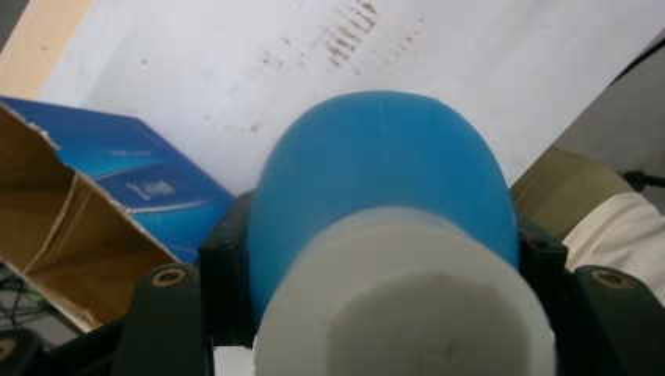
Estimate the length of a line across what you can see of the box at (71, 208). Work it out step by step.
True span: about 18.6 cm
Endpoints: (19, 273), (141, 124)
Span in the image = sqrt((141 - 19)^2 + (273 - 124)^2) = 193 px
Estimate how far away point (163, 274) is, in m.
0.070
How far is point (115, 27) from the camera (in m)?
0.397
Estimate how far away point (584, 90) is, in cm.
34.1
